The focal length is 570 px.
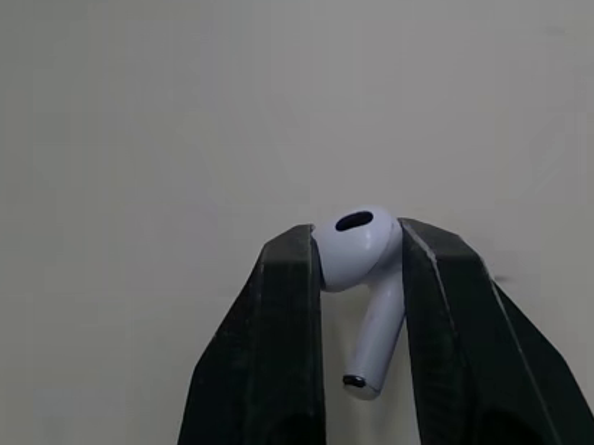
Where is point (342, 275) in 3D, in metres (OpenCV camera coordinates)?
(0.007, 0.009, 0.092)

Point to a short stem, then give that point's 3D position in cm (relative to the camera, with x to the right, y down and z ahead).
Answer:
[378, 337], at (1.4, 1.9, 9.5)

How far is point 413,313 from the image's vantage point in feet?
0.274

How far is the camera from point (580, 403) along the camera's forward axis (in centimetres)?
6.3

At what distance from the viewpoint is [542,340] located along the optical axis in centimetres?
6.8

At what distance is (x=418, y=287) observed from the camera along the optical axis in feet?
0.264

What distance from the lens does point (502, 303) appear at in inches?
2.80

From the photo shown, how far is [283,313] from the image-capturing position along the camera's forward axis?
0.071 meters

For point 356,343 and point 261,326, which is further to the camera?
point 356,343

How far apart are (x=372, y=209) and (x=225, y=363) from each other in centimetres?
4.2

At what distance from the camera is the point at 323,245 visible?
94 millimetres

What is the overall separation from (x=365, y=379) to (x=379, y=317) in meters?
0.010

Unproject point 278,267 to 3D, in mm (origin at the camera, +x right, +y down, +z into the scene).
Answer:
(-2, 6, 78)

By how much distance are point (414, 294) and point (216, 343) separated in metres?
0.030

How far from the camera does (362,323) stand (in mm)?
99
